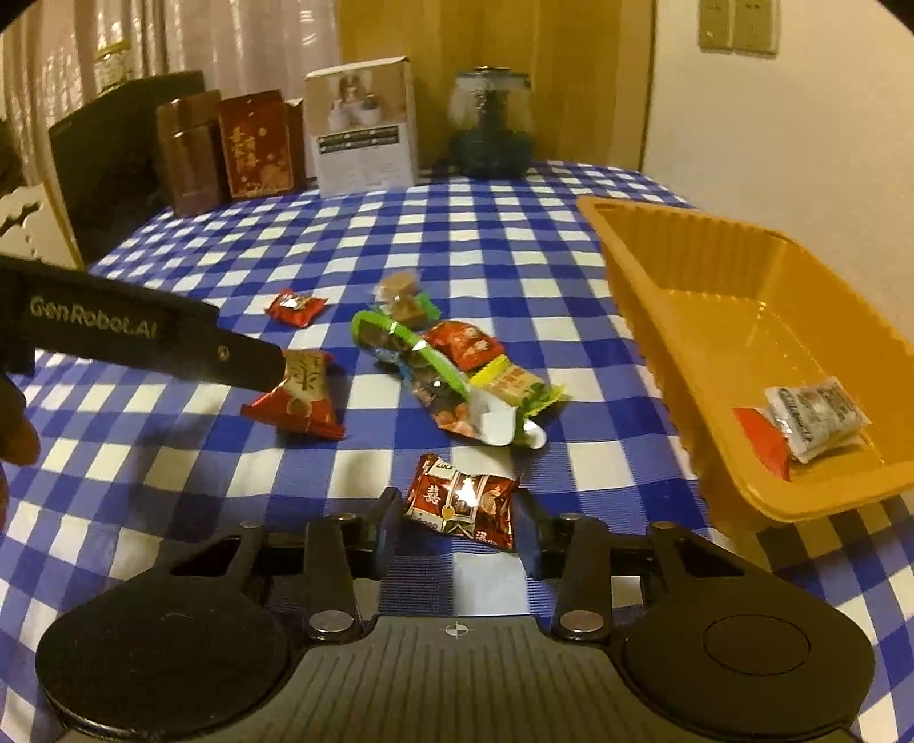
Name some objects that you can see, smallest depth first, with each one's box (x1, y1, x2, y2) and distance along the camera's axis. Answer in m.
red snack packet: [734, 408, 790, 481]; 0.148 m
red snack packet: [404, 453, 518, 549]; 0.149 m
red snack packet: [241, 350, 344, 440]; 0.195 m
yellow candy packet: [470, 355, 567, 417]; 0.217 m
red snack packet: [424, 320, 505, 372]; 0.237 m
red snack packet: [266, 289, 326, 328]; 0.290 m
orange plastic basket: [578, 197, 914, 529]; 0.294 m
brown tin canister: [157, 90, 230, 217]; 0.456 m
white cardboard box: [304, 57, 418, 196]; 0.471 m
glass jar: [449, 67, 534, 178]; 0.490 m

